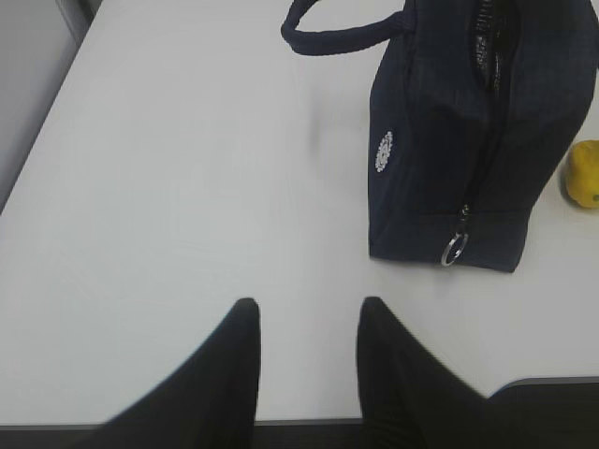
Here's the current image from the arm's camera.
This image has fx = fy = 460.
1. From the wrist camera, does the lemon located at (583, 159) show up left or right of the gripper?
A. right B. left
A
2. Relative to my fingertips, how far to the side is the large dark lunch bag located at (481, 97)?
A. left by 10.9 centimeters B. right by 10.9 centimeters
B
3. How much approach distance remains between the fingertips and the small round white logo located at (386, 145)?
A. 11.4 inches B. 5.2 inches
A
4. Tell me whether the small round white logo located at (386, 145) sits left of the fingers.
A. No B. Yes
A
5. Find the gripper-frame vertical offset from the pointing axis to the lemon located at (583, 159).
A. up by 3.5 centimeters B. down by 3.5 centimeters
B
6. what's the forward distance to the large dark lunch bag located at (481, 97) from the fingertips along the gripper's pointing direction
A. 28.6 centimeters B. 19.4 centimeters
B
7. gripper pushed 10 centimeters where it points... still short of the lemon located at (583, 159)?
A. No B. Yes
B
